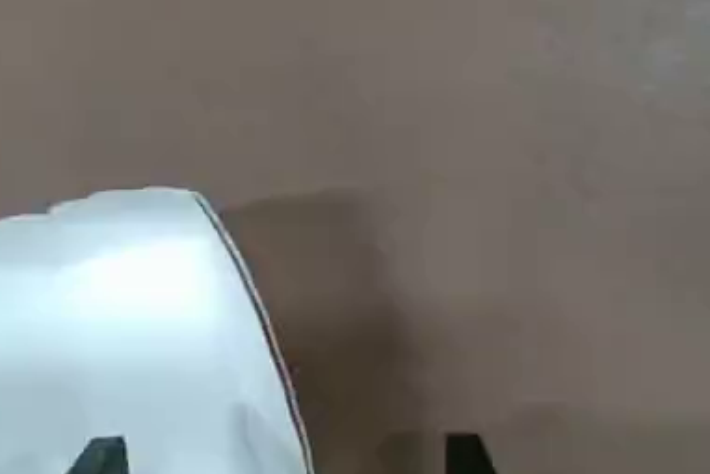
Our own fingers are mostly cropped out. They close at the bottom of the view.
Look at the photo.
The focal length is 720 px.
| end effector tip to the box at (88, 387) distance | 4.5 cm |
